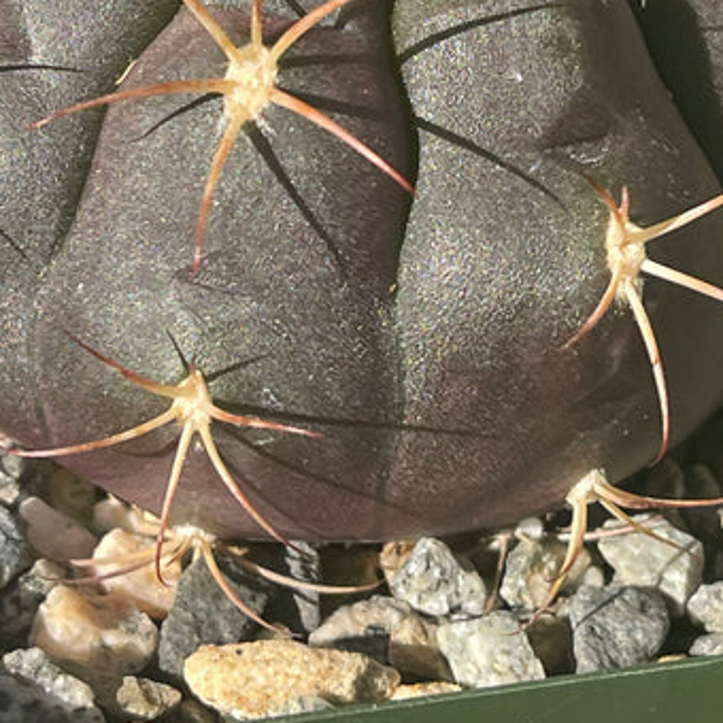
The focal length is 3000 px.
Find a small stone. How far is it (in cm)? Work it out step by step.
Pixel: (283, 677)
Edges: (186, 677), (398, 679)
Size in the image = √((398 - 186)² + (679 - 677)²) = 212 px
Actual size ≈ 1.4 cm
Depth = focal length · actual size / size in the image = 3000 · 1.4 / 212 = 19.8 cm
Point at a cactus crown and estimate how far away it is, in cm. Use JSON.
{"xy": [328, 98], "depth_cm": 18.8}
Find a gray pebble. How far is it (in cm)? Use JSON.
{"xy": [35, 704], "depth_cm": 19.5}
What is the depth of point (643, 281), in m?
0.20
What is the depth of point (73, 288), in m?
0.20
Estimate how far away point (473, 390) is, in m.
0.19
